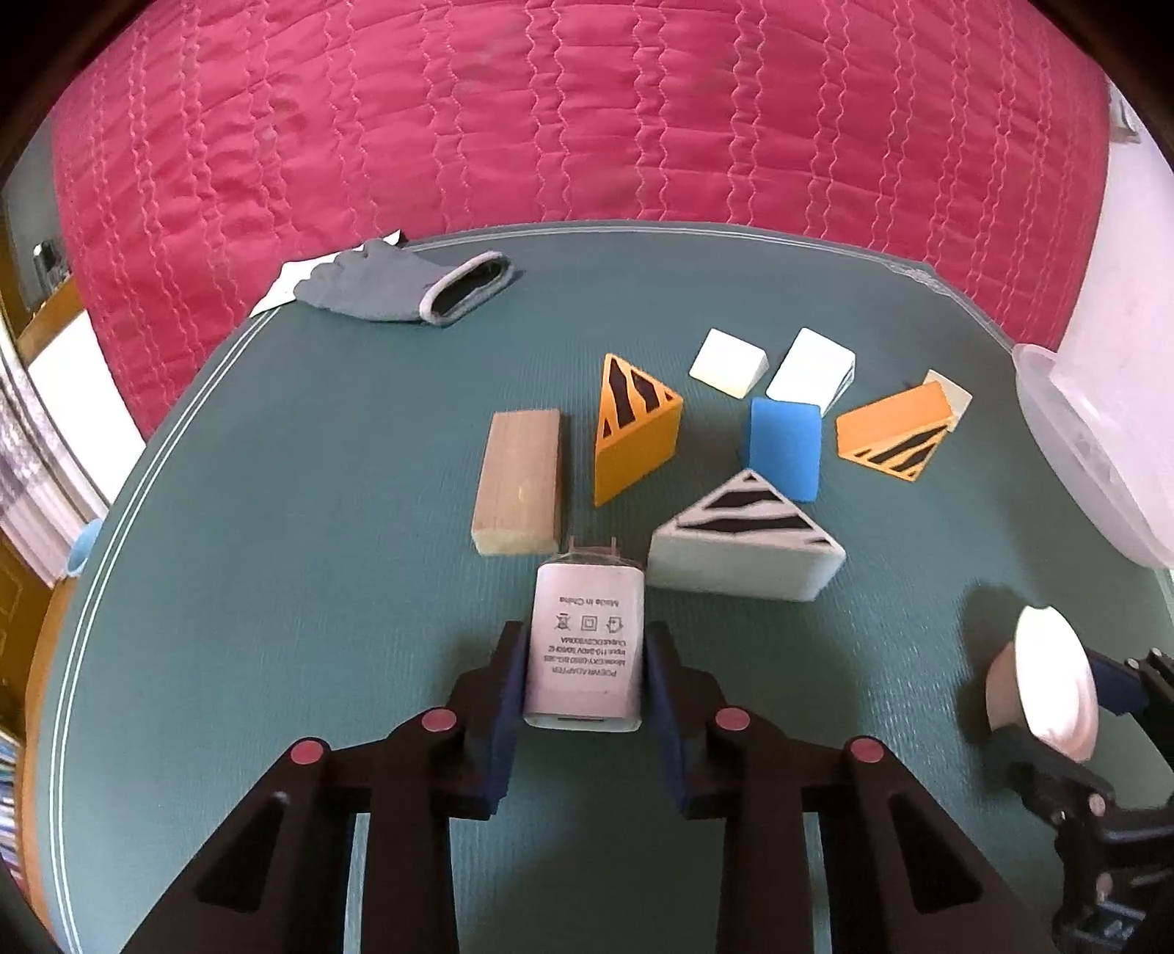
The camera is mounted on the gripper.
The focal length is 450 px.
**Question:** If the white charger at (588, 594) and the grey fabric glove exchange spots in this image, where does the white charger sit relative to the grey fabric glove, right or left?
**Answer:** Left

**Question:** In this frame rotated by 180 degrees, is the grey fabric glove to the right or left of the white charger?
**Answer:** Right

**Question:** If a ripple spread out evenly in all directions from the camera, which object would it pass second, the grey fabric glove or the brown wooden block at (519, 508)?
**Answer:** The grey fabric glove

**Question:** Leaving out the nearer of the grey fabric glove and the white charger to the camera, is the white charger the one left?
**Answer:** No

